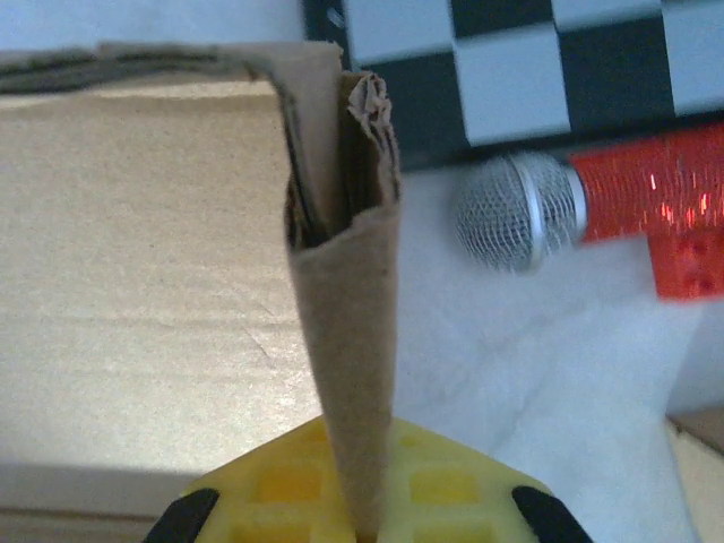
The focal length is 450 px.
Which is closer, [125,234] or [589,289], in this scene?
[125,234]

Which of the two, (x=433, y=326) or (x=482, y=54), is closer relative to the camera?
(x=482, y=54)

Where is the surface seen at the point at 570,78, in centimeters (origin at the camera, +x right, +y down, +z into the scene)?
(8.4, -7.6, 17.3)

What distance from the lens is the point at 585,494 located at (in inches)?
8.48

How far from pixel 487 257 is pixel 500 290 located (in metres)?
0.038

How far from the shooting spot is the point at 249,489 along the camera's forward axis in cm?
6.5

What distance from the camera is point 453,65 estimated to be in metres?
0.177

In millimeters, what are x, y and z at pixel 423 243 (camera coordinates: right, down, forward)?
(33, -14, 220)

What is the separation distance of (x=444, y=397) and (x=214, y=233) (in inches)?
5.36

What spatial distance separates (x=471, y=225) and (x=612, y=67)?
0.266 ft

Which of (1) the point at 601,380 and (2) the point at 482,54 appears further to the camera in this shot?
(1) the point at 601,380

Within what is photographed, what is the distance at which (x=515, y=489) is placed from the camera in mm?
63

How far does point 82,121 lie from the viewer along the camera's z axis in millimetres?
151

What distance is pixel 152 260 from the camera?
16.2 cm

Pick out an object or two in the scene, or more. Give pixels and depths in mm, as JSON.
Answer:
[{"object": "microphone", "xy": [520, 210], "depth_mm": 168}]

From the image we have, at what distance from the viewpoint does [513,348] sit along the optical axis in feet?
0.712

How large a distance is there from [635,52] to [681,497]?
203mm

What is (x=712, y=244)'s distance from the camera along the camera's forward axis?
18.9 cm
